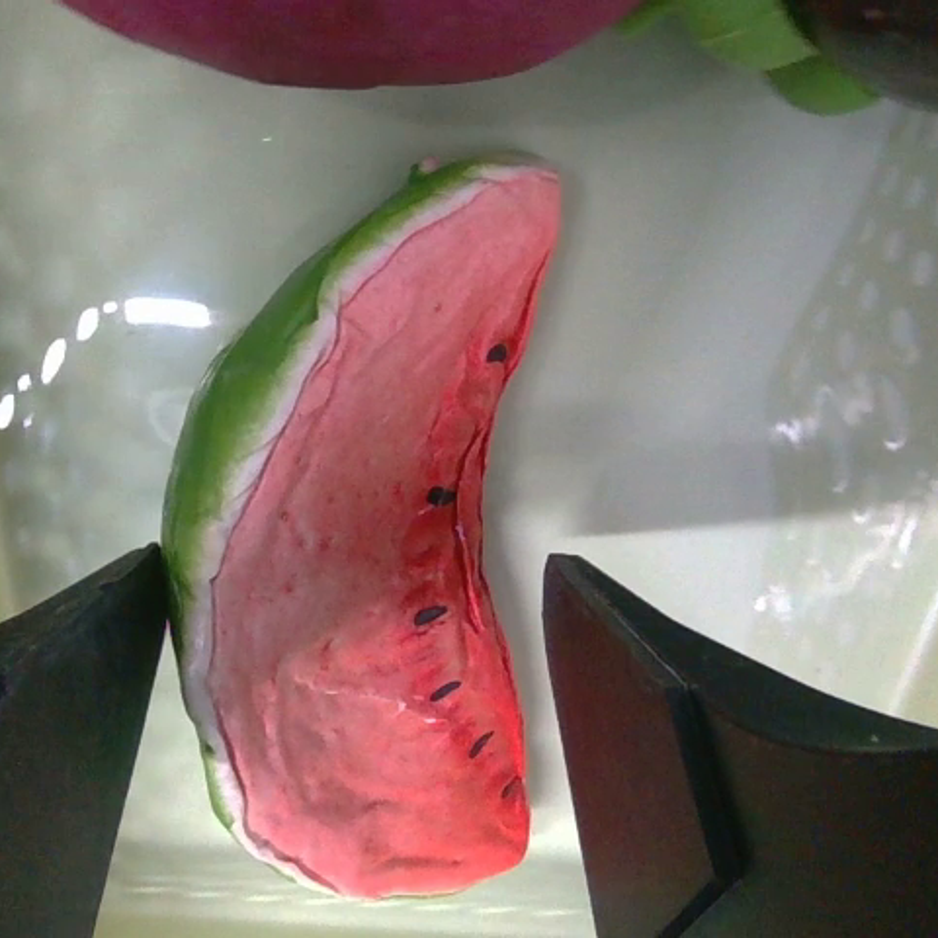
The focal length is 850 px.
Prompt: Depth to the watermelon slice near (335, 630), please. I need it in centimetres. Number only.
Response: 13.4

